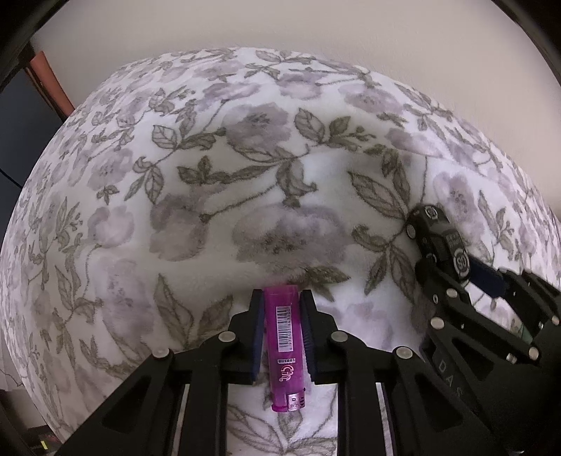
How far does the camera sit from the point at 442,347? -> The camera is separated from the point at 442,347 by 6.1cm.
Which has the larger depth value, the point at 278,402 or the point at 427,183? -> Of the point at 278,402 and the point at 427,183, the more distant from the viewpoint is the point at 427,183.
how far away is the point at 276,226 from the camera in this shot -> From the viewpoint of this photo, the point at 276,226 is 14.7cm away.
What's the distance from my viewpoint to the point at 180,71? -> The point at 180,71 sits 23.3cm from the camera.
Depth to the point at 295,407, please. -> The distance between the lens and the point at 295,407 is 9.6cm.
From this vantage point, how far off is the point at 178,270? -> From the viewpoint of this photo, the point at 178,270 is 13.4cm away.
